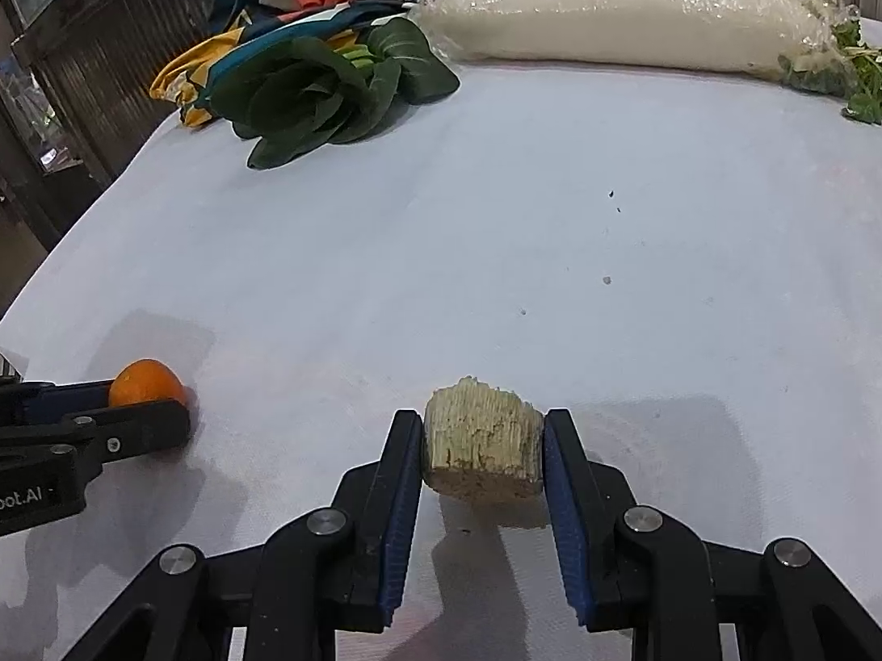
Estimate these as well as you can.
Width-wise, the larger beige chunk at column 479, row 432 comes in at 2.7 centimetres.
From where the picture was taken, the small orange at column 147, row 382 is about 16.1 centimetres away.
